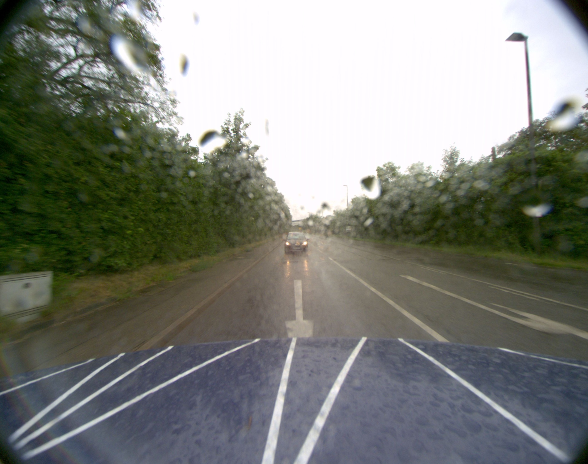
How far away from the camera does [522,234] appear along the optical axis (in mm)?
9883

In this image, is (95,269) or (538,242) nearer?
(95,269)

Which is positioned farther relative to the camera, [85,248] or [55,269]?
[85,248]

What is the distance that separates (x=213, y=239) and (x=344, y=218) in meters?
34.9

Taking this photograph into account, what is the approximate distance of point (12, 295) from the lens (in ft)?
10.8

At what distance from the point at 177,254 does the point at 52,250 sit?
14.3 ft

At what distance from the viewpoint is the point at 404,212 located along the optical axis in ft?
67.0

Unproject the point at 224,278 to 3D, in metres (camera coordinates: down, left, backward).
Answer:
(1.56, 2.52, -7.37)

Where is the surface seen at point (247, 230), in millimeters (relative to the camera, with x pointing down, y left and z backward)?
(-465, 5145, -22129)

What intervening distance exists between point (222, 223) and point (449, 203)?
15592mm

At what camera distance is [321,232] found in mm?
75296

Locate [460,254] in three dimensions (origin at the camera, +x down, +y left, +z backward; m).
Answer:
(1.13, -9.35, -11.68)

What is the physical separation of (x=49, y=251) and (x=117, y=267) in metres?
1.54

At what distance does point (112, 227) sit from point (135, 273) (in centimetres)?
175

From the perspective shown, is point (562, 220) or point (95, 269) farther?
point (562, 220)

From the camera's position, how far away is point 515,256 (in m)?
9.48

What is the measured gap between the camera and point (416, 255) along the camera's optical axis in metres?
11.7

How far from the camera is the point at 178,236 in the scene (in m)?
9.11

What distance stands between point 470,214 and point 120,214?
19384mm

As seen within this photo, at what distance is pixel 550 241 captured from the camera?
9.06m

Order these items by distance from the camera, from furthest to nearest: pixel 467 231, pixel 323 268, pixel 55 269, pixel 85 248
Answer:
pixel 467 231 → pixel 323 268 → pixel 85 248 → pixel 55 269

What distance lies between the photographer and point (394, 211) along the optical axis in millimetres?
23199

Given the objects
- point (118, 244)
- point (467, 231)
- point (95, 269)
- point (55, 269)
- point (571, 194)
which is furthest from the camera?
point (467, 231)
